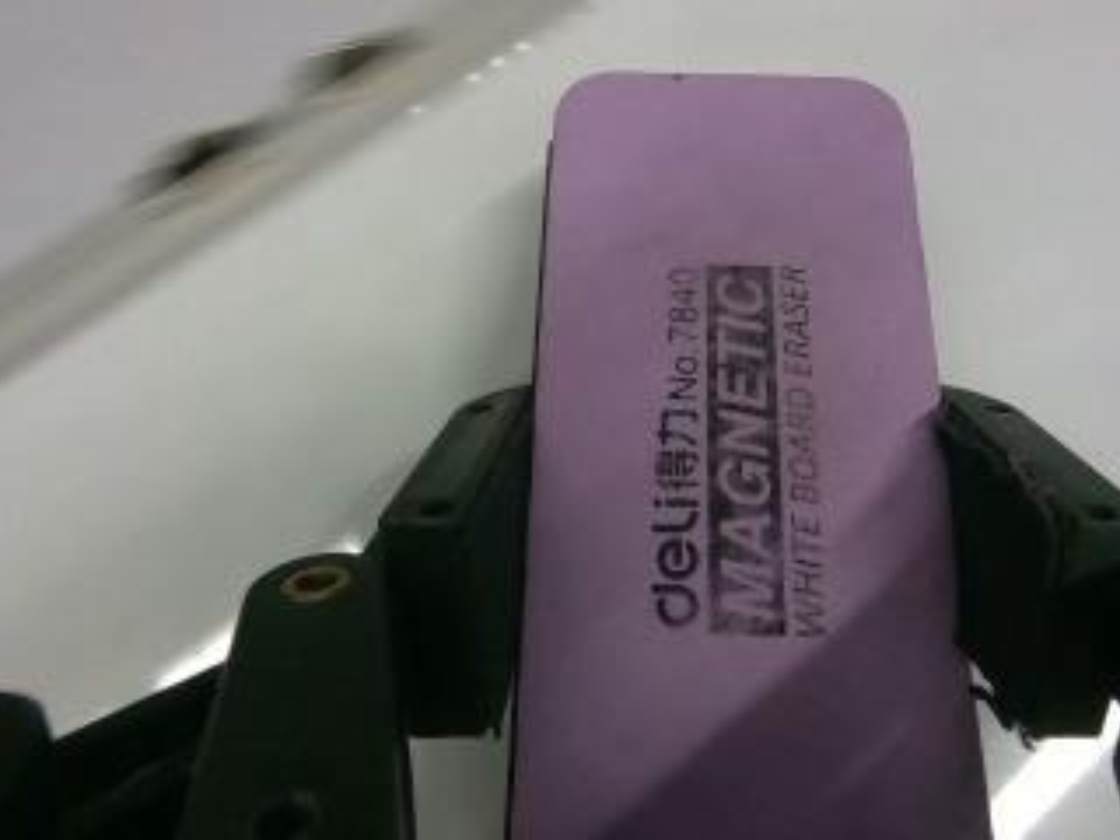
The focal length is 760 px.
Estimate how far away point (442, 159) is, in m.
0.14
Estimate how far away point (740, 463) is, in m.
0.08
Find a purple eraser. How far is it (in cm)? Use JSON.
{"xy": [747, 705], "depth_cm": 7.6}
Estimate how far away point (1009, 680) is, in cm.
7.1
